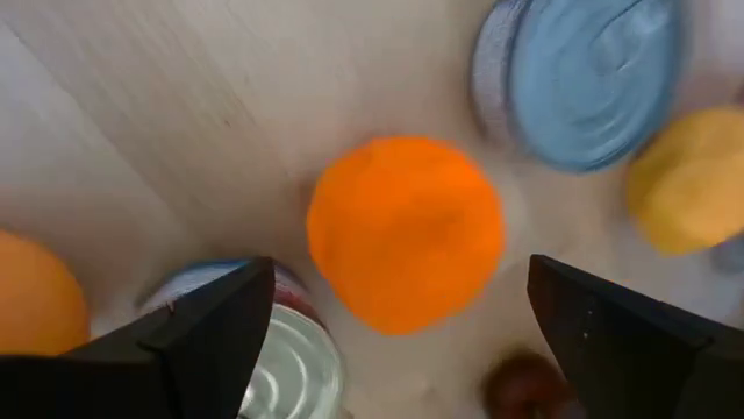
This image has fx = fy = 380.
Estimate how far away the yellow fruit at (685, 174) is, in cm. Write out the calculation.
Real size: about 6.9 cm
Endpoints: (685, 118), (685, 253)
Size in the image = 253 - 118 = 135 px
Depth = focal length * real size / size in the image = 380 * 6.9 / 135 = 19.4 cm
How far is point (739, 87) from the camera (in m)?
0.221
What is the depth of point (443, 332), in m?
0.214
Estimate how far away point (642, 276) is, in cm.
25.0
